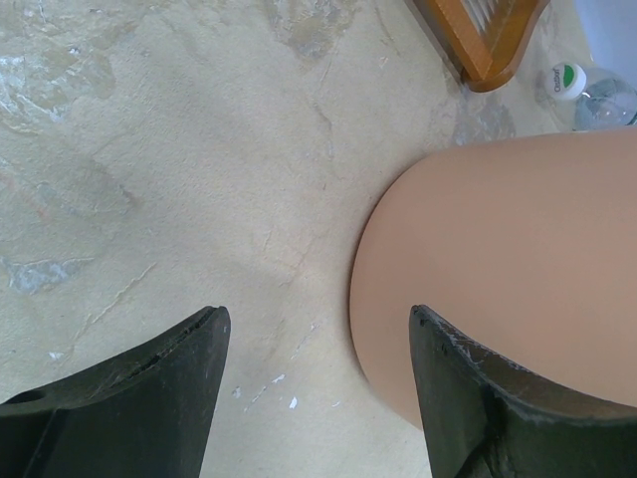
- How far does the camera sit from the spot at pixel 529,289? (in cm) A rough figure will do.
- 19 cm
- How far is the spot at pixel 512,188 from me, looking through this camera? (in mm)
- 219 mm
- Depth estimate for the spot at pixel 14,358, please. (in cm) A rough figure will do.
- 17 cm
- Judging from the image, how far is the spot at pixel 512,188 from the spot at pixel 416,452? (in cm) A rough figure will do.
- 24 cm
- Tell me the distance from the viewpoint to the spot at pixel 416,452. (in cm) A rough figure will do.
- 35 cm
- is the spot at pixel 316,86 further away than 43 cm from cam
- no
